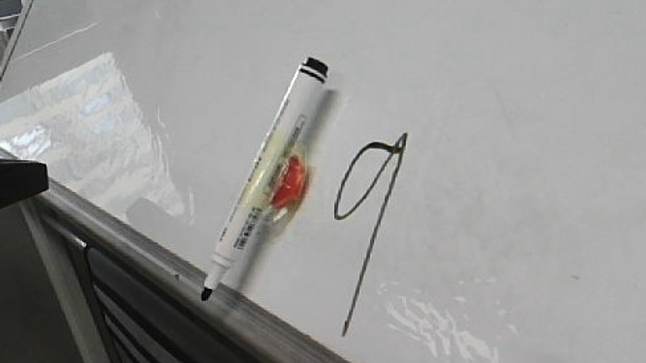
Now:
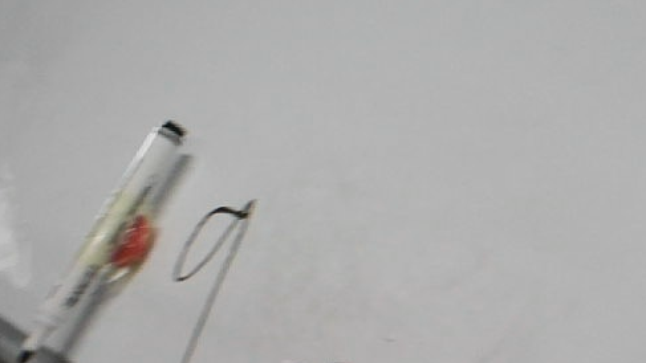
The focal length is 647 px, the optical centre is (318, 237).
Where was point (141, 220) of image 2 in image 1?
[295, 161]
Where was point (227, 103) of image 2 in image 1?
[369, 30]
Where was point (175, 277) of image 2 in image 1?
[334, 216]
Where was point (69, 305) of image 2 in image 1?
[238, 246]
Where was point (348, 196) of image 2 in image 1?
[513, 122]
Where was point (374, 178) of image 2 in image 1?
[542, 100]
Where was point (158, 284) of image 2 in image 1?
[318, 222]
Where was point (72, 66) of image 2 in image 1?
[206, 4]
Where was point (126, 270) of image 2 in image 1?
[286, 211]
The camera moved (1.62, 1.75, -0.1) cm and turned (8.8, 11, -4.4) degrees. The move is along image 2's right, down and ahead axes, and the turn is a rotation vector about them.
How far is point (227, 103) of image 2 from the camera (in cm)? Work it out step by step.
Match in image 1: (369, 30)
Lens distortion: small
Corrected for the turn = (369, 30) rotated by (-8.8, -11, 4.4) degrees = (256, 135)
Disparity in y = 135 − 103 = 32 px
Pixels from centre = 135 − 237 = -102 px
Depth = (focal length × move down − pixels from centre × move ahead) / disparity = (647 × 1.75 − (-102) × (-0.1)) / 32 = (1132.25 − 10.2) / 32 = 1122.05 / 32 = 35.1 cm
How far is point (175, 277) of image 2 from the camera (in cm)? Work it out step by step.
Match in image 1: (334, 216)
Lens distortion: small
Corrected for the turn = (334, 216) rotated by (-8.8, -11, 4.4) degrees = (206, 313)
Disparity in y = 313 − 277 = 36 px
Pixels from centre = 313 − 237 = 76 px
Depth = (focal length × move down − pixels from centre × move ahead) / disparity = (647 × 1.75 − 76 × (-0.1)) / 36 = (1132.25 − (-7.6)) / 36 = 1139.85 / 36 = 31.7 cm
